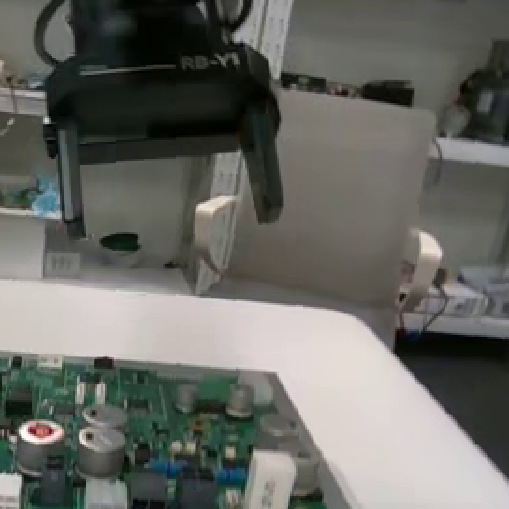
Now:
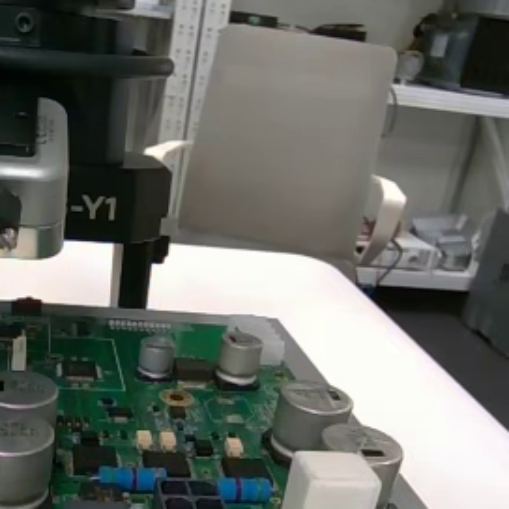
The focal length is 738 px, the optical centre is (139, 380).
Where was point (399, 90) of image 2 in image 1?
[444, 145]
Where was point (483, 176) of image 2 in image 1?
out of view
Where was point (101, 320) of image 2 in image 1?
[152, 372]
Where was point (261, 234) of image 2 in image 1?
[304, 283]
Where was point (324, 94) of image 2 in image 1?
[366, 154]
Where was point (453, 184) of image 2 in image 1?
[501, 232]
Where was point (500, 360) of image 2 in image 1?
out of view
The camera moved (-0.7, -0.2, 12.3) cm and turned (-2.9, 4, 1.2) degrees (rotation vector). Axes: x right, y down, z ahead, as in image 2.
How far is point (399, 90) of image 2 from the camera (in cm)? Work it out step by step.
In image 1: (444, 145)
Lens distortion: small
Corrected for the turn = (444, 145) rotated by (2.9, -4, -1.2) degrees = (385, 104)
Parallax in x = 385 − 399 = -14 px
Pixels from centre = 385 − 139 = 246 px
Depth = (focal length × move right − pixels from centre × move ahead) / parallax = (738 × (-0.7) − 246 × 12.3) / (-14) = (-516.6 − 3025.8) / (-14) = -3542.4 / (-14) = 253.0 cm
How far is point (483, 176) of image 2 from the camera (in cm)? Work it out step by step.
In image 1: out of view, so can't triangulate
Estimated depth ≈ 295.9 cm
